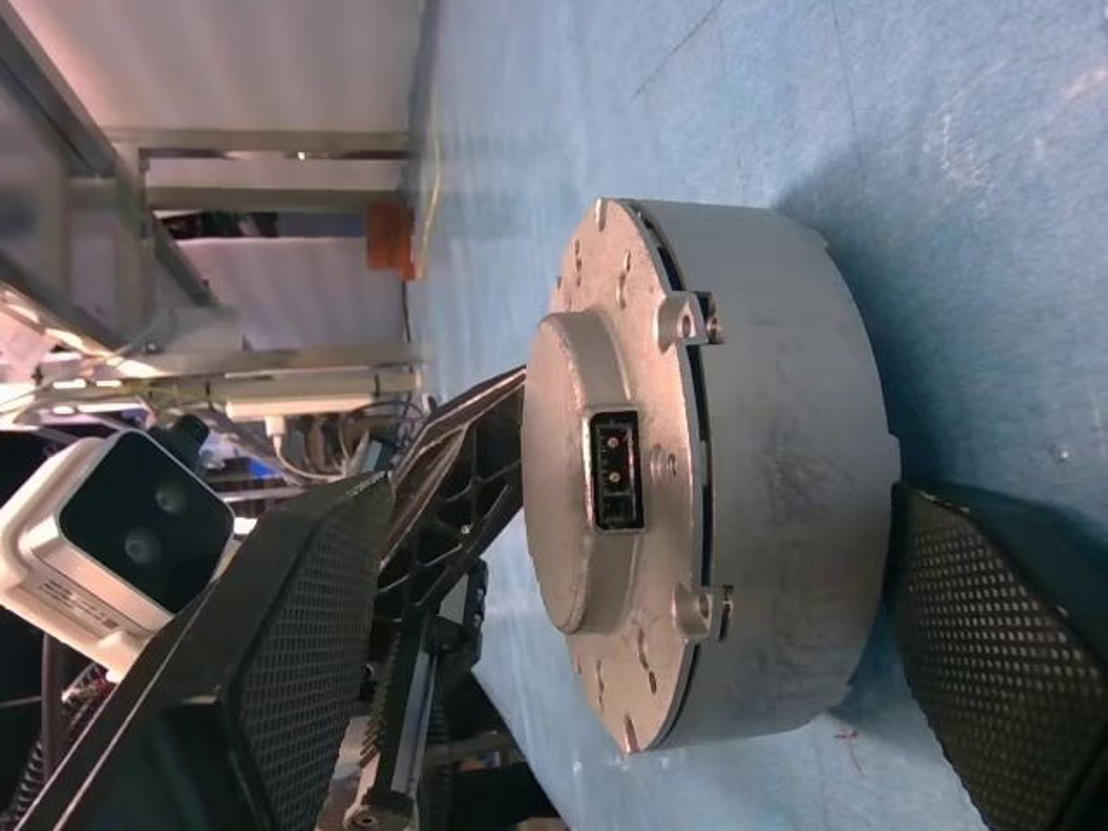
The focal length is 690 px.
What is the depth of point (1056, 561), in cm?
6.8
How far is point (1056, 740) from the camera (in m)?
0.062
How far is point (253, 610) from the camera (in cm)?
6.4
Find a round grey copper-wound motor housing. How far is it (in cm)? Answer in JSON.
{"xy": [714, 459], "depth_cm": 8.3}
